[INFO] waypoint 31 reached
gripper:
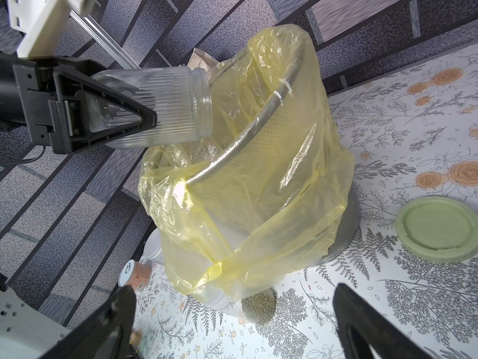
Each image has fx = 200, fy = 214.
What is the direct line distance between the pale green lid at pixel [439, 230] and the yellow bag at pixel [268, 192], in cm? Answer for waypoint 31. 24.2 centimeters
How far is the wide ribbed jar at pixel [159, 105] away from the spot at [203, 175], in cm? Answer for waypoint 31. 8.8 centimeters
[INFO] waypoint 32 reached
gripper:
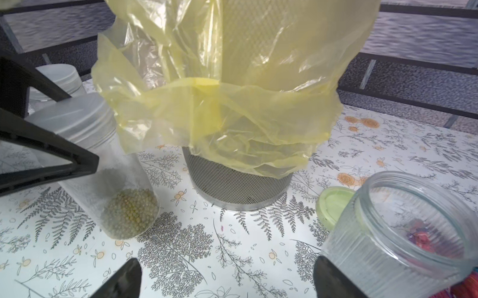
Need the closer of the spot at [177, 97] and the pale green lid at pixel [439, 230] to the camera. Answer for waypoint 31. The spot at [177, 97]
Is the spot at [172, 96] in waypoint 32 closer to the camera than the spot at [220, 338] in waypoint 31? Yes
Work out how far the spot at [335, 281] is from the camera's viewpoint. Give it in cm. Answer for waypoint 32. 7.8 centimeters
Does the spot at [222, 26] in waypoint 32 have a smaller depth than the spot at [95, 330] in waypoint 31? No
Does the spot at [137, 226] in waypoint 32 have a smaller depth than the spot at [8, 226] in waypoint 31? Yes
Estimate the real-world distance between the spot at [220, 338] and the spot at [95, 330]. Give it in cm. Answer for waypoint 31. 37.9 centimeters
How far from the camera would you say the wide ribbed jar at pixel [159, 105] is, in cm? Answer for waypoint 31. 20.1 centimeters
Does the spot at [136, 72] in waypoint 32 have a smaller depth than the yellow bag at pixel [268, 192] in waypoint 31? Yes
